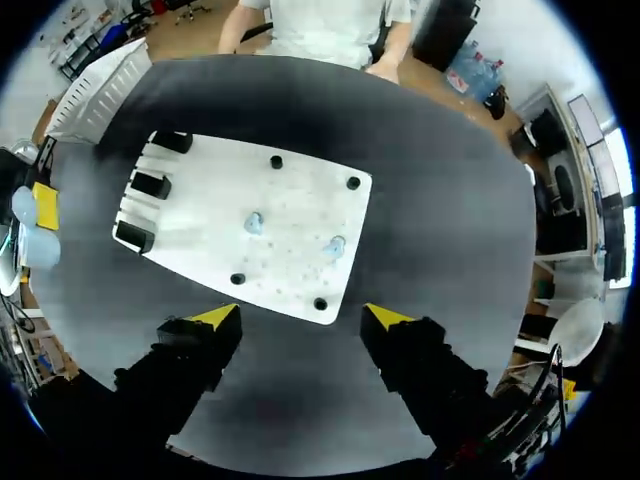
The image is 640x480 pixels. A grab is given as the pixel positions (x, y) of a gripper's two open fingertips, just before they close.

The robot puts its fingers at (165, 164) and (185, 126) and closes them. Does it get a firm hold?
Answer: Yes

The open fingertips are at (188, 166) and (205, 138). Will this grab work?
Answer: No

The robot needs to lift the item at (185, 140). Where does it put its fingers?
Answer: [[167, 159], [183, 130]]

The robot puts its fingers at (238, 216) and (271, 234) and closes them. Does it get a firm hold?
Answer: Yes

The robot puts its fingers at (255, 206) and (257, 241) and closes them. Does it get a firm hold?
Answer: Yes

